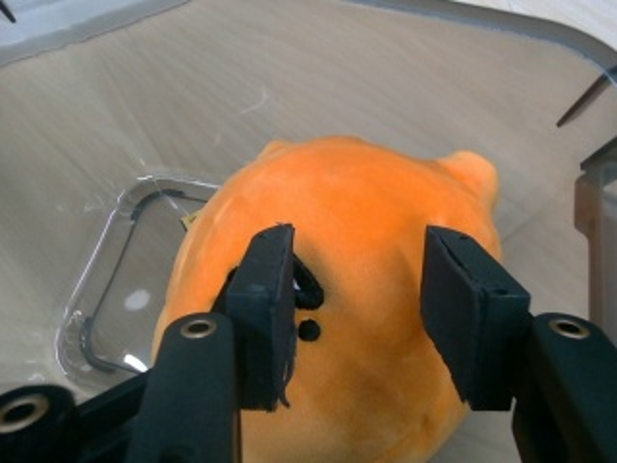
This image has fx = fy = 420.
Operator: Distance between the surface at x=20, y=81 and the surface at x=452, y=301 please
Robot: 12.8 inches
Operator: Find an orange plush toy and give the pixel.
Robot: x=349, y=240
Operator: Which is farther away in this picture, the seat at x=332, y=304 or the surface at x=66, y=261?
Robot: I can't see the seat here.
